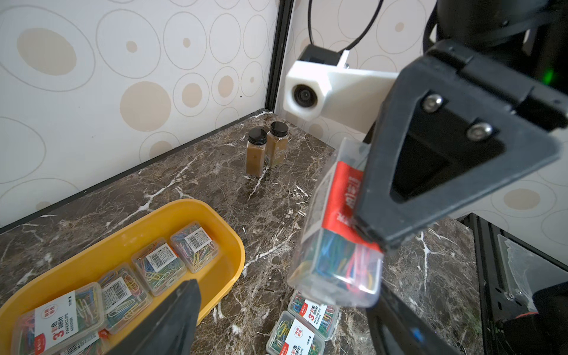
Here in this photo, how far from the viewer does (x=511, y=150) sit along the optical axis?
0.259 feet

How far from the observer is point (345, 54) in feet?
0.488

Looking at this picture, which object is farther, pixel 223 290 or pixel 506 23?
pixel 223 290

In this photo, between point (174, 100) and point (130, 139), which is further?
point (174, 100)

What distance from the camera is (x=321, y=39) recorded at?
59.1 centimetres

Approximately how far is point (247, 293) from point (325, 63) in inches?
12.51

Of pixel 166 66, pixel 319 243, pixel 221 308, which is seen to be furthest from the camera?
pixel 166 66

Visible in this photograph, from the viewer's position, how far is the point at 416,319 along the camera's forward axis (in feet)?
0.225

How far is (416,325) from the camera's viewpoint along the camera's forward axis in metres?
0.065

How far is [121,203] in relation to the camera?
1.240 ft

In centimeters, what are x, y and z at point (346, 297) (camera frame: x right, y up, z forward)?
(2.5, -4.2, 7.4)

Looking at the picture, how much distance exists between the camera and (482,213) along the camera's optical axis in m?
0.556

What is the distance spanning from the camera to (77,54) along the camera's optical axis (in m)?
0.314

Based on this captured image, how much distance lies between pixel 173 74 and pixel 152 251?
1.173 feet

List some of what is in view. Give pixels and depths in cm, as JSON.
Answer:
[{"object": "storage box", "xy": [138, 233], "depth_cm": 29.7}]

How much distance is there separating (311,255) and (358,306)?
1.04 inches

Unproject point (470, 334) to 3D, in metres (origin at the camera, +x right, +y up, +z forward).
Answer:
(0.328, -0.255, 0.344)

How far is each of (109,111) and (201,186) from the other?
0.712ft
